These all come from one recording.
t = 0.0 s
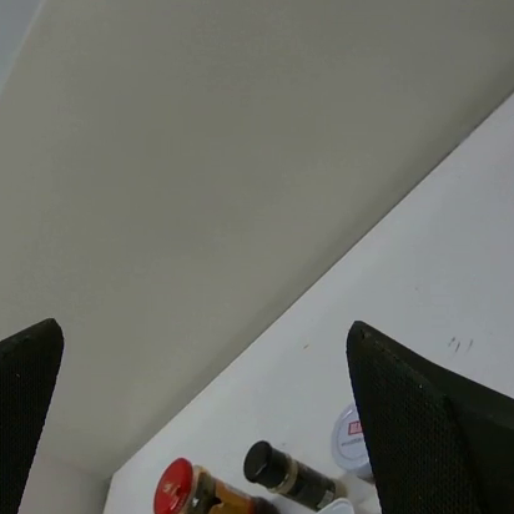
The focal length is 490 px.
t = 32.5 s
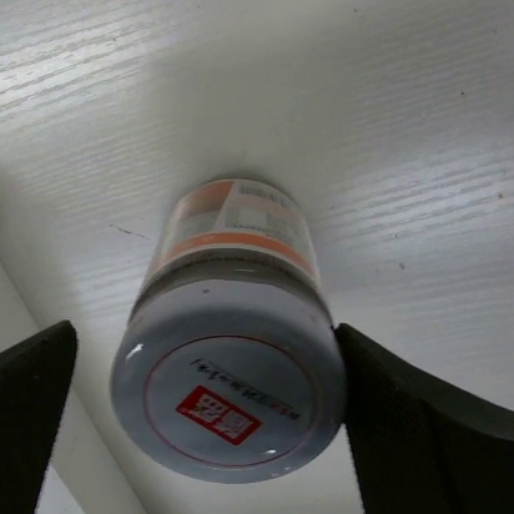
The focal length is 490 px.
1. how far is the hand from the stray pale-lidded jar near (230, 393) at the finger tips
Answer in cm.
Approx. 3.6 centimeters.
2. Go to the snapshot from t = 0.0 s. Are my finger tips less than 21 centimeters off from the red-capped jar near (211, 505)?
No.
